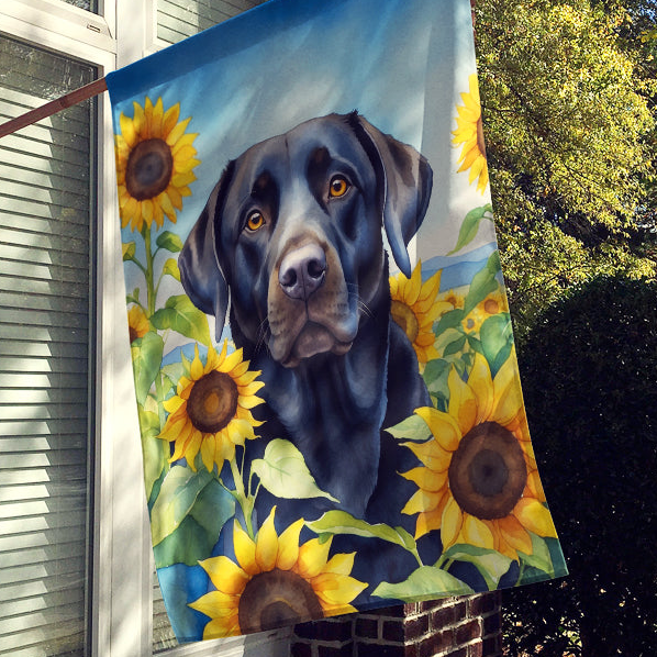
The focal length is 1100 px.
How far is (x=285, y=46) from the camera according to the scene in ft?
8.33

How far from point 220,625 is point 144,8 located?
229cm

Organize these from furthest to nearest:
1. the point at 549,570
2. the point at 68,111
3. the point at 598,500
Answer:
the point at 598,500 > the point at 68,111 > the point at 549,570

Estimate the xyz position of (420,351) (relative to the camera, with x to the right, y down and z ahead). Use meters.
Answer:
(0.20, 0.05, 2.42)

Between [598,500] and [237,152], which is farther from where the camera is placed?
[598,500]

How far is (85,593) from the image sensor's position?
11.5 feet

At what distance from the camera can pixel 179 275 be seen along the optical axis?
8.47 ft

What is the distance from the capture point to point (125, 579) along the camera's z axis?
3634 mm

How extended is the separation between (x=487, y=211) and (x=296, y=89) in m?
0.53

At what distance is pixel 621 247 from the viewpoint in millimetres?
14106

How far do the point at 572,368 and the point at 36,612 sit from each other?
11.8ft

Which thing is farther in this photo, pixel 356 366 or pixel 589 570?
pixel 589 570

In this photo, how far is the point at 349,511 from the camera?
7.99 feet

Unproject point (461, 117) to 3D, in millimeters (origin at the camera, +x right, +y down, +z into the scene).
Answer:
(298, -473, 2445)

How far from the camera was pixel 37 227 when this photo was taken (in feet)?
11.1

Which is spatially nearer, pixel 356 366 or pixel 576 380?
pixel 356 366

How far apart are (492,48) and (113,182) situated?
8547 mm

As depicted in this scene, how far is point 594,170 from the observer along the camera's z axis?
11842 mm

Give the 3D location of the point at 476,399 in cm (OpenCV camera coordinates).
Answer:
(32, 15, 238)

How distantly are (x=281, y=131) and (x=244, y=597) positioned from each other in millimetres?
1057

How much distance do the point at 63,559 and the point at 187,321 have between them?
1.23 m

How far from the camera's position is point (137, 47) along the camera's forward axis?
3774mm

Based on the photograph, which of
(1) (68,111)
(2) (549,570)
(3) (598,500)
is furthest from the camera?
(3) (598,500)
